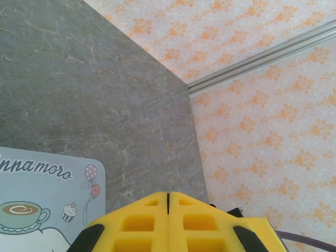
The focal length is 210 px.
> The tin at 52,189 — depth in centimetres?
17.9 cm
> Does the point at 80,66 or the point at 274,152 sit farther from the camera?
The point at 274,152
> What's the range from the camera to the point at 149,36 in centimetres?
54.1 cm
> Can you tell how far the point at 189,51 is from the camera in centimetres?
62.3 cm
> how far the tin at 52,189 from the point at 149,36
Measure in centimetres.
46.9 cm
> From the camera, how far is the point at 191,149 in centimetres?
63.2 cm
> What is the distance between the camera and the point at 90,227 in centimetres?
6.2 cm
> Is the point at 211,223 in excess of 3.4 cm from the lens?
Yes
